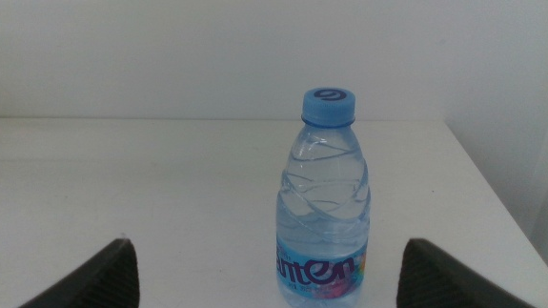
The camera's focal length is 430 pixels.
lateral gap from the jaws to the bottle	41 mm to the right
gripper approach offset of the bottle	137 mm
